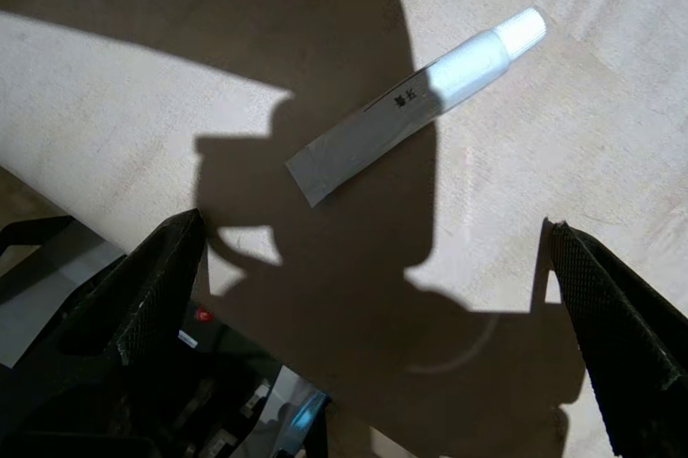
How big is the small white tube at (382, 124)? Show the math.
Physical size ≈ 7.7 cm
Edge pixels: (297, 184), (541, 15)
Size in pixels = sqrt((541 - 297)^2 + (184 - 15)^2) = 297 px
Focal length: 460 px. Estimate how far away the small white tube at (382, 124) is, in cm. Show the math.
Depth = focal length * physical size / size in pixels = 460 * 7.7 / 297 = 11.9 cm
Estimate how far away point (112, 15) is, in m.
0.123
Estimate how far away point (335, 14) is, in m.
0.124
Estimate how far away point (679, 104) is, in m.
0.129
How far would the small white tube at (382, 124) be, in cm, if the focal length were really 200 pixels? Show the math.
Depth = focal length * physical size / size in pixels = 200 * 7.7 / 297 = 5.2 cm
